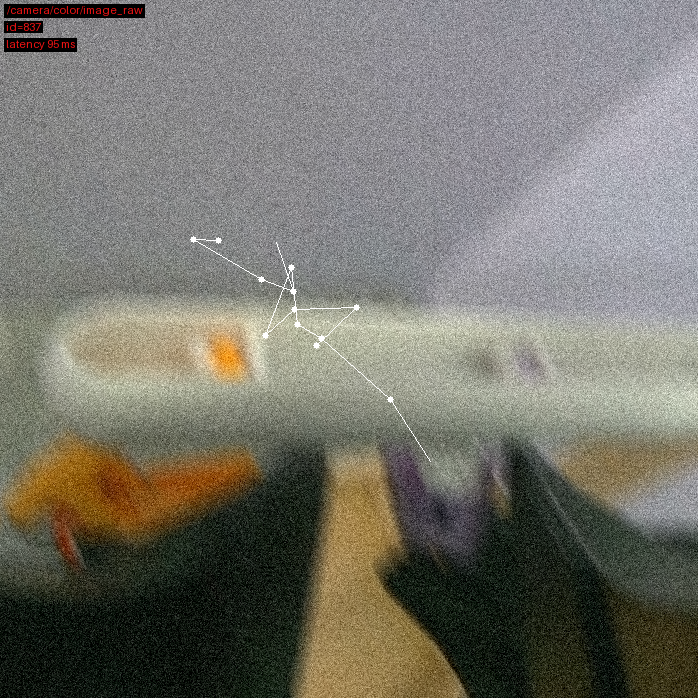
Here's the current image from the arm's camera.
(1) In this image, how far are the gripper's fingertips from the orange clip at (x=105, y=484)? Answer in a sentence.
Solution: It's 0.066 m.
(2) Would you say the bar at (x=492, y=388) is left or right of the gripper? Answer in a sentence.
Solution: It's right for the bar at (x=492, y=388).
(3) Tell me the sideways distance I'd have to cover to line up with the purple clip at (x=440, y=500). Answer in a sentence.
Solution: It comes to 0.006 m right.
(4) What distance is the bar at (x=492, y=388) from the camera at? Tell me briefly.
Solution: About 0.108 m from the camera.
